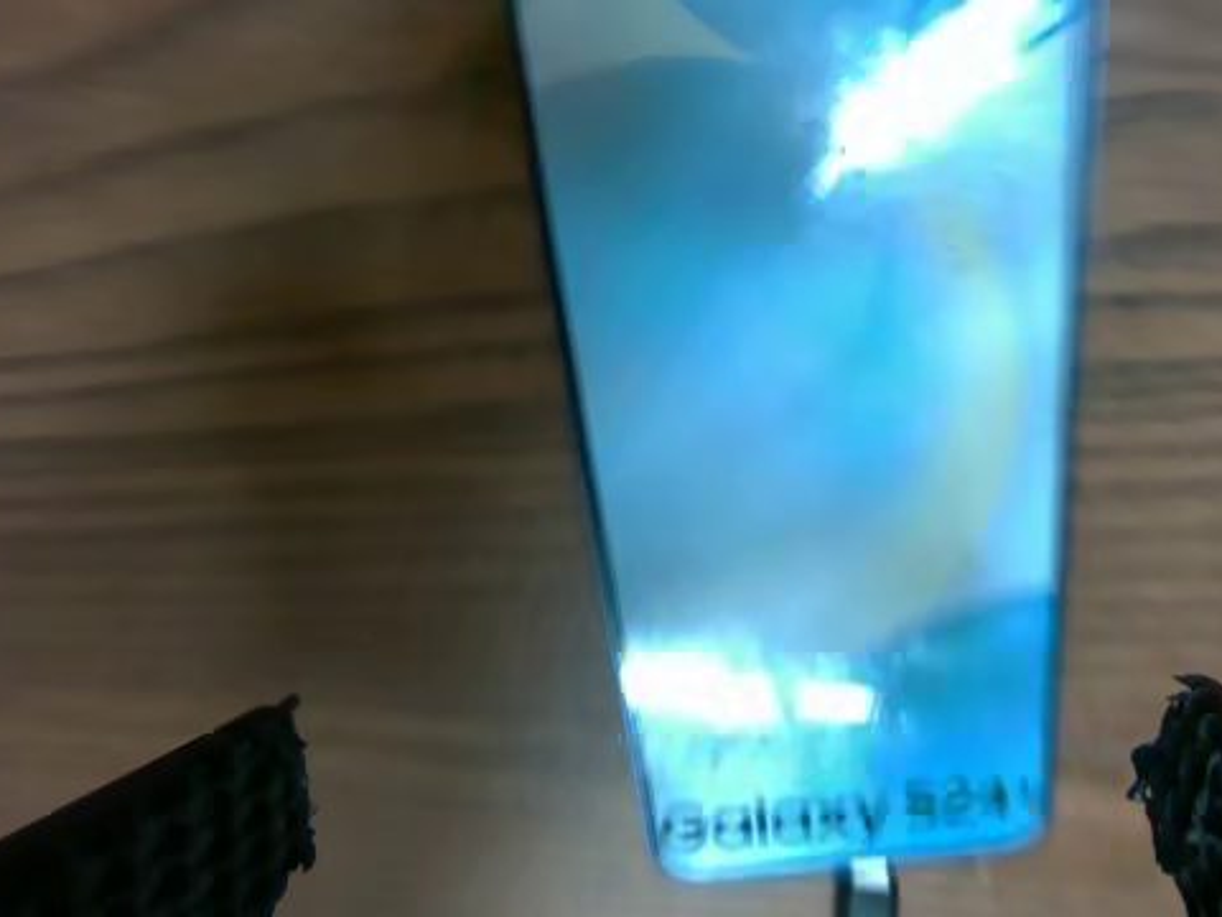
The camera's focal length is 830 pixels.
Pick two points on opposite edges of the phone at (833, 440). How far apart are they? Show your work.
True size ≈ 7.4 cm
Endpoints: (581, 440), (1067, 440)
Apparent size = 1067 - 581 = 486 px
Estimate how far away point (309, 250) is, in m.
0.121
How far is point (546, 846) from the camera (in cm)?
16.3
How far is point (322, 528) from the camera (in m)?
0.137
